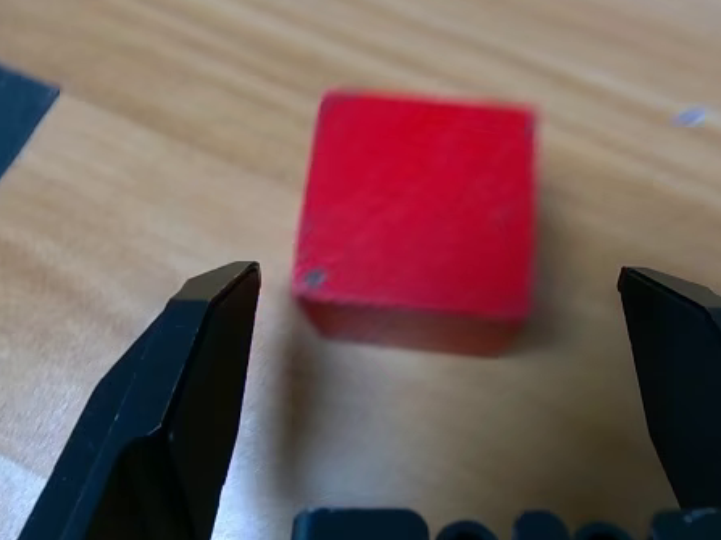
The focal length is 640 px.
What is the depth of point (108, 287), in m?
0.155
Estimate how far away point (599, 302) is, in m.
0.146
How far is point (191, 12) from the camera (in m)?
0.184
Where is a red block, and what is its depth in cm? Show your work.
Position in the image: (415, 257)
Opposite edges: (302, 213), (534, 233)
Apparent size = sqrt((534 - 302)^2 + (233 - 213)^2) = 233 px
Actual size: about 4.1 cm
Depth = focal length * actual size / apparent size = 640 * 4.1 / 233 = 11.3 cm
